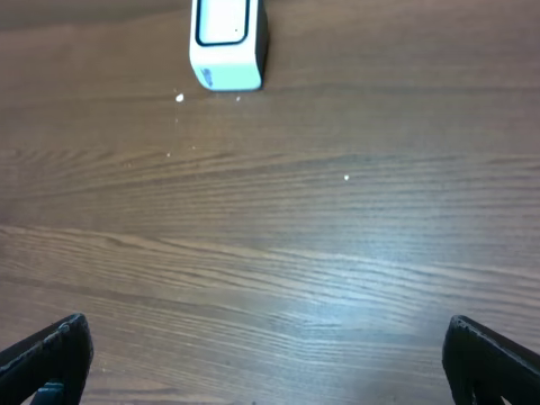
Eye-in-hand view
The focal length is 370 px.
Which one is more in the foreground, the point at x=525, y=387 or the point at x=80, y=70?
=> the point at x=525, y=387
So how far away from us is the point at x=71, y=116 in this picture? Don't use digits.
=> fifty-seven centimetres
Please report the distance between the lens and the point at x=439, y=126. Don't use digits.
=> forty-two centimetres
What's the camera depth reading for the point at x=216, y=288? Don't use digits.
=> forty-two centimetres
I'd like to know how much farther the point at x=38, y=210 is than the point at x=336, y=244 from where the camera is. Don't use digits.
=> twelve centimetres
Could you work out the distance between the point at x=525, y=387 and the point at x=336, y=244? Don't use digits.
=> thirty-four centimetres
